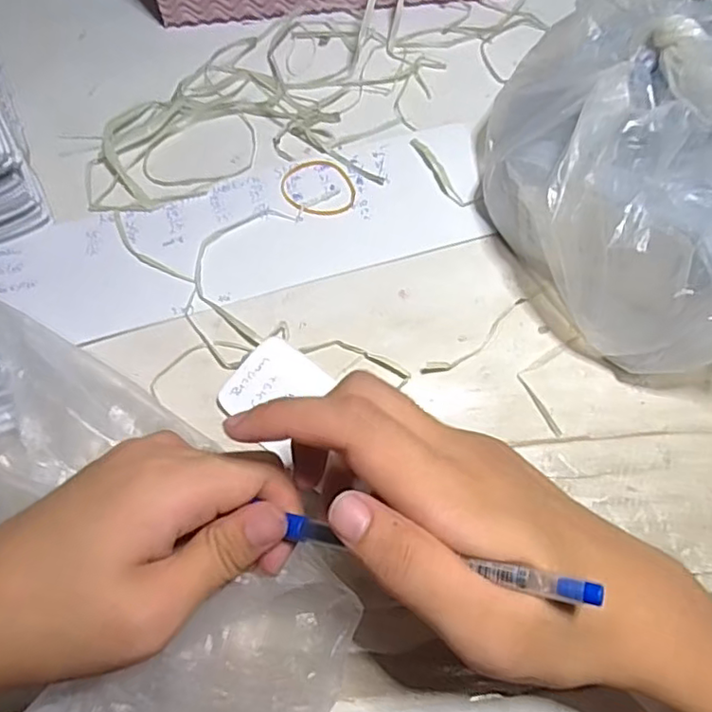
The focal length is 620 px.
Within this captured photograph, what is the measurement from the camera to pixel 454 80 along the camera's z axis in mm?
440

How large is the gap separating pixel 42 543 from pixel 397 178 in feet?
0.96

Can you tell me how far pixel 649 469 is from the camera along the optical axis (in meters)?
0.33

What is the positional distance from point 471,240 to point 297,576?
0.23 meters

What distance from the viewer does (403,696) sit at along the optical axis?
0.953 ft

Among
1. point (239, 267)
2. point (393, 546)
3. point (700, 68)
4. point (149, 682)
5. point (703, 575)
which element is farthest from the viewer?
point (239, 267)

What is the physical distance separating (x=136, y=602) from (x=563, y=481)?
0.726ft

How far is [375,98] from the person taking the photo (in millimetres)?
431

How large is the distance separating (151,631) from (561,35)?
0.38 metres

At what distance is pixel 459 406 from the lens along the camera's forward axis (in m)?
0.34

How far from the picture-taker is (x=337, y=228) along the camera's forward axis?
15.31 inches

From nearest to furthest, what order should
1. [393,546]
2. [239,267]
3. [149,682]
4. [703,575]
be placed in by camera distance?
[393,546] < [149,682] < [703,575] < [239,267]

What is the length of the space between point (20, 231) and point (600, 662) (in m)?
0.38

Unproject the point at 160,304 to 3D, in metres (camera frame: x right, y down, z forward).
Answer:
(-0.114, -0.030, 0.360)

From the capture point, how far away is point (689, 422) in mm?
340

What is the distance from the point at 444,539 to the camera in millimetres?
201

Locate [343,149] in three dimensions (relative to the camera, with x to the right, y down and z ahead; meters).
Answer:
(-0.008, -0.137, 0.411)

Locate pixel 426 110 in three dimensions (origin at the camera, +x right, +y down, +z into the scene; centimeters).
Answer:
(4.9, -17.0, 42.8)

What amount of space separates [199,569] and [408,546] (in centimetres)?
8.1

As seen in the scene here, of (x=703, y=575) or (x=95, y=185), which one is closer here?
(x=703, y=575)

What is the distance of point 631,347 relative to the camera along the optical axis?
329 mm

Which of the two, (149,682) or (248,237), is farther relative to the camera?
(248,237)

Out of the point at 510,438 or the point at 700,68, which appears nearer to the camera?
the point at 700,68
